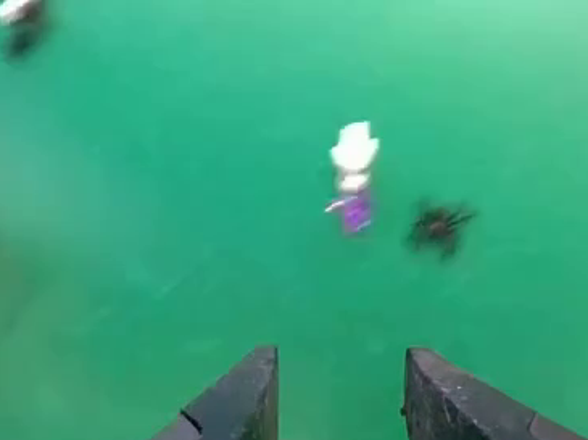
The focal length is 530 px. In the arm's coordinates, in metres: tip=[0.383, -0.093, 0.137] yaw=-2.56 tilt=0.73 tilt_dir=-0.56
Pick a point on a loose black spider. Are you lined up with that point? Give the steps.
Loose black spider: pixel (438, 226)
Where the gripper would land if lowered straight down: (434, 414)
Offset right in the picture ~ 0.008 m
Offset up in the picture ~ 0.088 m
Picture right, in the arm's axes = (cos(yaw), sin(yaw)) = (cos(-2.56), sin(-2.56)) = (-0.836, -0.549)
Picture up, in the arm's axes = (-sin(yaw), cos(yaw)) = (0.549, -0.836)
Move = offset right * picture right + offset up * picture up = 0.008 * (-0.836, -0.549) + 0.088 * (0.549, -0.836) = (0.042, -0.078) m
Target = tip + move = (0.383, -0.093) + (0.042, -0.078) = (0.425, -0.171) m
Length of the move = sqrt(0.042**2 + (-0.078)**2) = 0.089 m
Lined up (within 0.02 m)? 0.089 >= 0.02, so no
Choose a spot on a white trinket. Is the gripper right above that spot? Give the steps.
White trinket: pixel (353, 149)
Where the gripper would land if lowered straight down: (434, 414)
Offset right in the picture ~ -0.031 m
Offset up in the picture ~ 0.133 m
Picture right, in the arm's axes = (cos(yaw), sin(yaw)) = (cos(-2.56), sin(-2.56)) = (-0.836, -0.549)
Picture up, in the arm's axes = (-sin(yaw), cos(yaw)) = (0.549, -0.836)
Move = offset right * picture right + offset up * picture up = -0.031 * (-0.836, -0.549) + 0.133 * (0.549, -0.836) = (0.099, -0.094) m
Target = tip + move = (0.383, -0.093) + (0.099, -0.094) = (0.482, -0.187) m
Length of the move = sqrt(0.099**2 + (-0.094)**2) = 0.137 m
Lined up (within 0.02 m)? 0.137 >= 0.02, so no
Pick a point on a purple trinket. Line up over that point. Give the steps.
Purple trinket: pixel (351, 210)
Where the gripper would land if lowered straight down: (434, 414)
Offset right in the picture ~ -0.035 m
Offset up in the picture ~ 0.102 m
Picture right, in the arm's axes = (cos(yaw), sin(yaw)) = (cos(-2.56), sin(-2.56)) = (-0.836, -0.549)
Picture up, in the arm's axes = (-sin(yaw), cos(yaw)) = (0.549, -0.836)
Move = offset right * picture right + offset up * picture up = -0.035 * (-0.836, -0.549) + 0.102 * (0.549, -0.836) = (0.085, -0.066) m
Target = tip + move = (0.383, -0.093) + (0.085, -0.066) = (0.468, -0.159) m
Length of the move = sqrt(0.085**2 + (-0.066)**2) = 0.108 m
Already lined up (within 0.02 m)? 0.108 >= 0.02, so no
